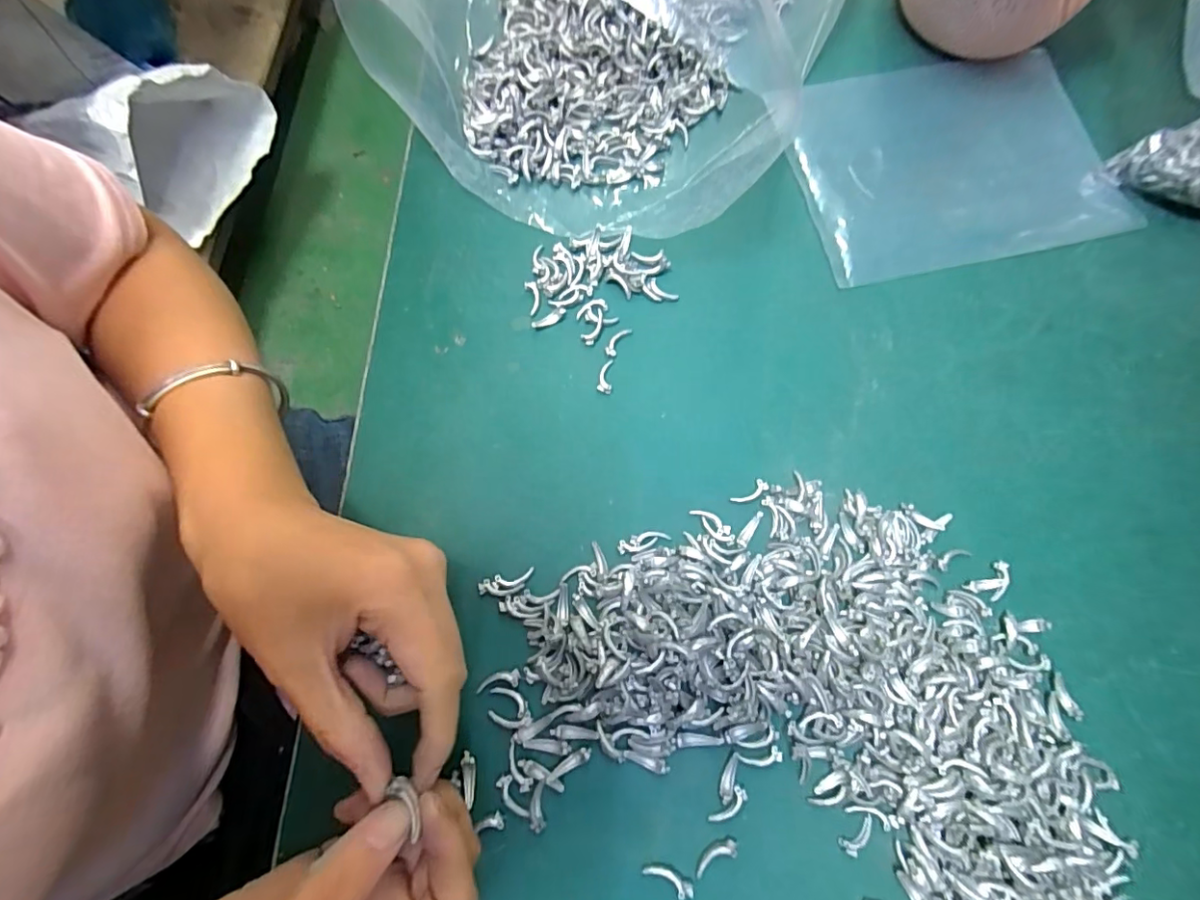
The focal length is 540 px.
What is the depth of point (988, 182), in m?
0.345
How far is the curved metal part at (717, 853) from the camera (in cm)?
23.4
